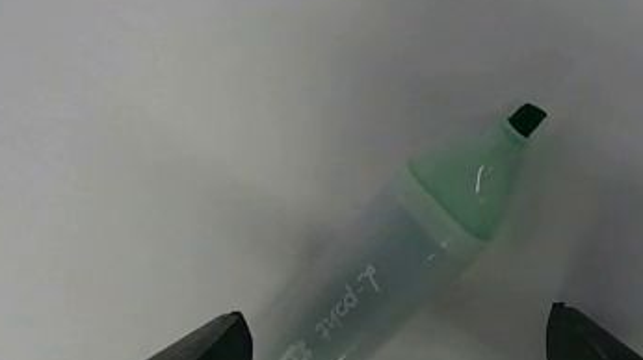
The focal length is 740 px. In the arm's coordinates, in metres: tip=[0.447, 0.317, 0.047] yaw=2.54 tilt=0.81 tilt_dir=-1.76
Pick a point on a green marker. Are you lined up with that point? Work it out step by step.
Green marker: pixel (393, 266)
Spot straight below the gripper: (414, 315)
Error right in the image ≈ -0.002 m
Error up in the image ≈ 0.011 m
Image right, in the arm's axes = (cos(yaw), sin(yaw)) = (cos(2.54), sin(2.54)) = (-0.824, 0.566)
Image up, in the arm's axes = (-sin(yaw), cos(yaw)) = (-0.566, -0.824)
Move = error right × image right + error up × image up = -0.002 × (-0.824, 0.566) + 0.011 × (-0.566, -0.824) = (-0.005, -0.010) m
Target = tip + move = (0.447, 0.317) + (-0.005, -0.010) = (0.442, 0.307) m
Distance to move = √((-0.005)² + (-0.010)²) = 0.011 m
Lined up (within 0.02 m)? 0.011 < 0.02, so yes
